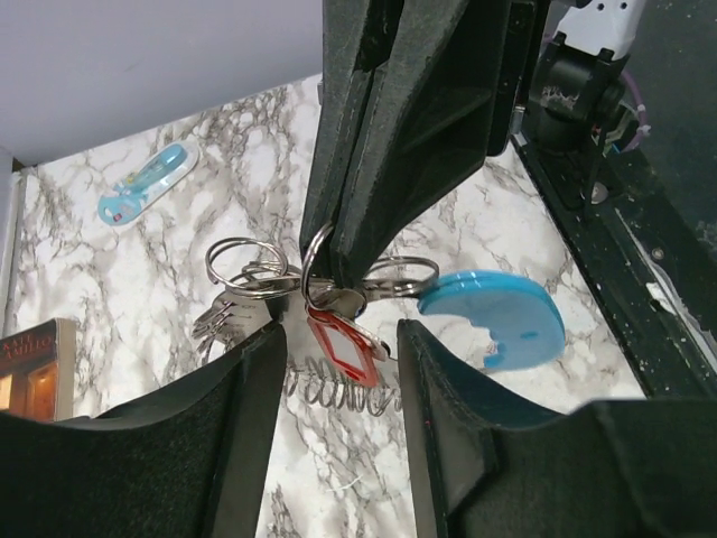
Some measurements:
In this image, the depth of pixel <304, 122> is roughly 64.2 cm.
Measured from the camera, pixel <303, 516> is 43.1 cm away.
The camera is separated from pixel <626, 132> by 53.6 cm.
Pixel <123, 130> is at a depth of 73.1 cm.
